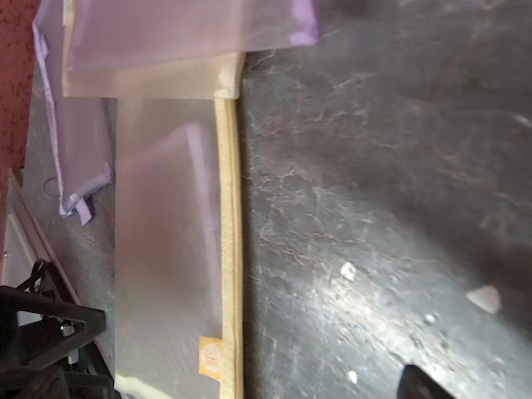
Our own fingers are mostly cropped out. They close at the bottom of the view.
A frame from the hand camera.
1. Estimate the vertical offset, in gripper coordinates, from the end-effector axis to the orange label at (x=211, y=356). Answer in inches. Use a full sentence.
For the arm to point straight at the orange label at (x=211, y=356), its up/down shift in the end effector's frame is 3.0 inches down.
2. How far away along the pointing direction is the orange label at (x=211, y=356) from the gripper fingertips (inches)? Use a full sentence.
The approach-axis offset between the TCP and the orange label at (x=211, y=356) is 2.9 inches.
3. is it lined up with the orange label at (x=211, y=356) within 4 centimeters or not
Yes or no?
No
